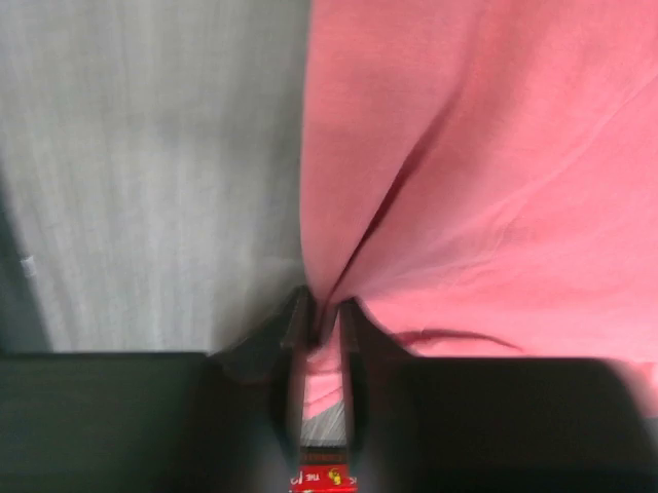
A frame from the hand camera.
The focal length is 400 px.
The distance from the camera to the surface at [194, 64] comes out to 114mm.
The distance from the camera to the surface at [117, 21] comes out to 106mm.
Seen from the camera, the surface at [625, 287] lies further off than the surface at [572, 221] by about 25mm.
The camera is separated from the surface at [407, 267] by 159mm.
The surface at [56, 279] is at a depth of 163mm.
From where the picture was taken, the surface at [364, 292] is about 162mm away.
